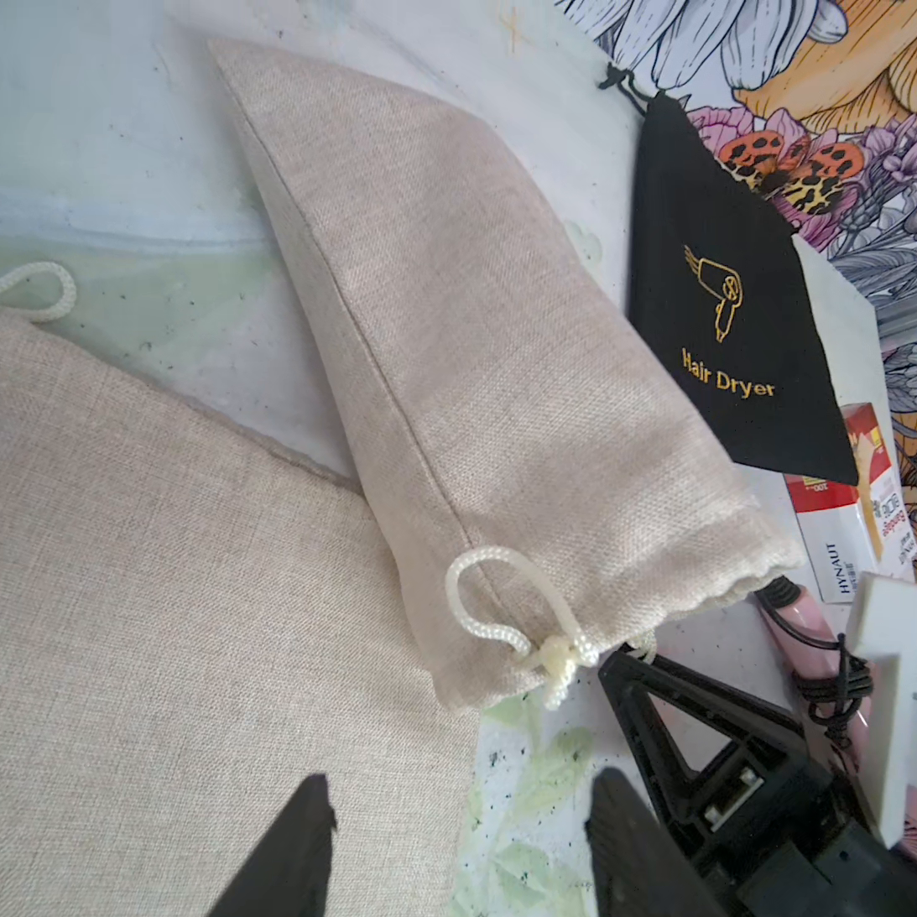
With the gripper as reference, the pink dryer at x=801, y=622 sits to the right.
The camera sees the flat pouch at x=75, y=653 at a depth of 7 inches.
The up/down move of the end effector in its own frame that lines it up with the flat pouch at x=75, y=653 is 1 inch down.
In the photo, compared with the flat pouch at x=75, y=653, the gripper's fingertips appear lower.
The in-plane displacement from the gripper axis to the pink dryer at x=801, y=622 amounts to 9 inches to the right and 6 inches down.
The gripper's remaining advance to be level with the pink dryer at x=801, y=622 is 10 inches.
